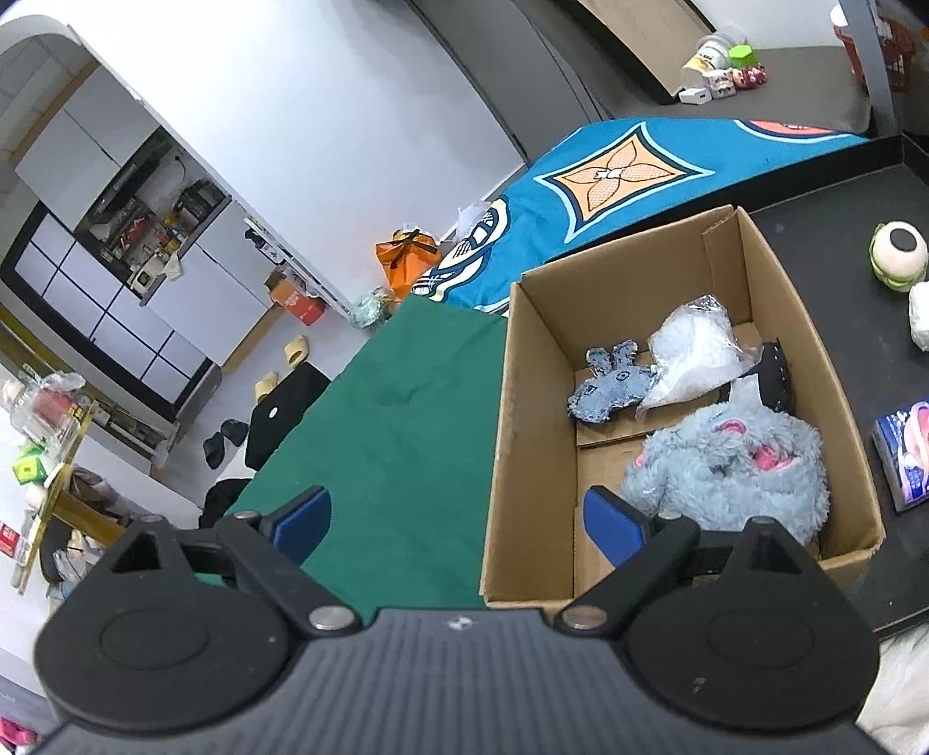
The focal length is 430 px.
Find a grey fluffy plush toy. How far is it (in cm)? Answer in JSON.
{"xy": [737, 462], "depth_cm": 15.0}
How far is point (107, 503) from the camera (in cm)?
111.0
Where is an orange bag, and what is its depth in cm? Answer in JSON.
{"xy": [404, 258], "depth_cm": 130.4}
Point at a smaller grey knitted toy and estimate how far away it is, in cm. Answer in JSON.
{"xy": [617, 384], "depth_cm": 25.5}
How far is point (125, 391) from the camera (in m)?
2.424
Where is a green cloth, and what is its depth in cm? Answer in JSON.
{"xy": [398, 439], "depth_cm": 42.0}
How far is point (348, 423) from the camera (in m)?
0.488
